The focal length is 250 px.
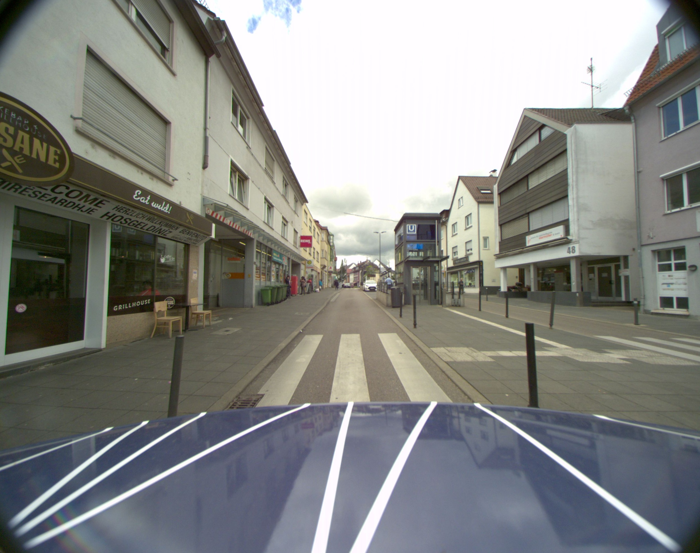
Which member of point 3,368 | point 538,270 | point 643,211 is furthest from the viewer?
point 538,270

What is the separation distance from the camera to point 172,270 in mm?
7098

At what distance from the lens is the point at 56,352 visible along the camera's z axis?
4247mm

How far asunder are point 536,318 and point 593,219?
25.7ft

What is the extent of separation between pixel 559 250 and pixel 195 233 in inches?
735

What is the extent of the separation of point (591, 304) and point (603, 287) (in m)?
4.08

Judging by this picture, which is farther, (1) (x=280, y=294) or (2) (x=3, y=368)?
(1) (x=280, y=294)

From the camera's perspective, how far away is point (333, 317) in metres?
10.7

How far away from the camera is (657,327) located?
27.9 ft

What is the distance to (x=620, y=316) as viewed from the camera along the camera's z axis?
35.8 feet

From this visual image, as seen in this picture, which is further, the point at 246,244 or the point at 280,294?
the point at 280,294

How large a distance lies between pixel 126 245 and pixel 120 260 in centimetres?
99

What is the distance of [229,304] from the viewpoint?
11909 mm

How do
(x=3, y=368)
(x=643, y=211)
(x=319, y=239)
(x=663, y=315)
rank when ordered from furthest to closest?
(x=319, y=239), (x=643, y=211), (x=663, y=315), (x=3, y=368)

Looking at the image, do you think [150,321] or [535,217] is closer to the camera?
[150,321]

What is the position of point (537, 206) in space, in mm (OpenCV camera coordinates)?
(12597, -4902, 16602)

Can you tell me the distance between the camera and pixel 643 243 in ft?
34.5

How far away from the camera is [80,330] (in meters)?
4.60

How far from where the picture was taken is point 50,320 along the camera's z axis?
4164 mm

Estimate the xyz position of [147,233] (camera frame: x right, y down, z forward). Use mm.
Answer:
(-4562, -1027, 5493)

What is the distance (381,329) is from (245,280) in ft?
24.2

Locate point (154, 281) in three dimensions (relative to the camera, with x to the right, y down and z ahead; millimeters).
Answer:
(-5706, 66, 7106)

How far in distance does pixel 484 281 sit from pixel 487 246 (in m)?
3.58
